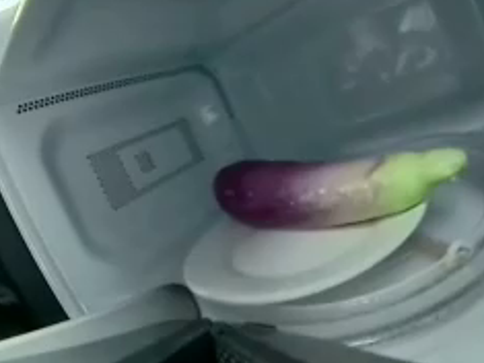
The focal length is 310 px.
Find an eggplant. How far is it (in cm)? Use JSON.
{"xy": [270, 194], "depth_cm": 17.8}
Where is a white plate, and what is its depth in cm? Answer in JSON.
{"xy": [237, 265], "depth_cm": 17.0}
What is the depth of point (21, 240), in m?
0.194
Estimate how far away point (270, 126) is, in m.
0.359
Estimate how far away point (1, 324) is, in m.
0.180
